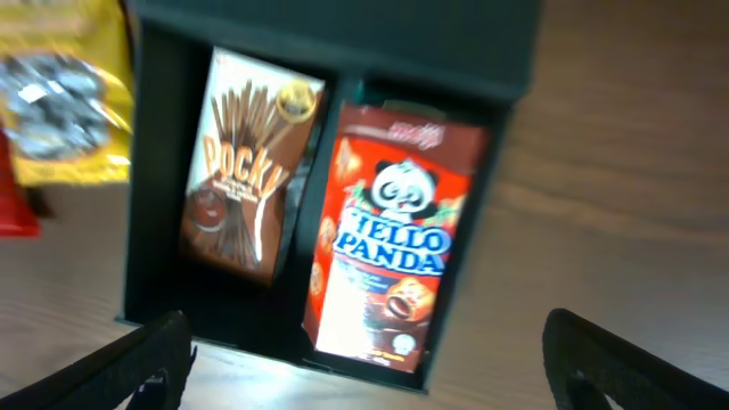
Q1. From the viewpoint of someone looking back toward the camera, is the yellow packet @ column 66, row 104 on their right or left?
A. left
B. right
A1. B. right

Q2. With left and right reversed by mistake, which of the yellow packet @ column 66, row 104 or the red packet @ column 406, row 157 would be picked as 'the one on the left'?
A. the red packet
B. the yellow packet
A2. A. the red packet

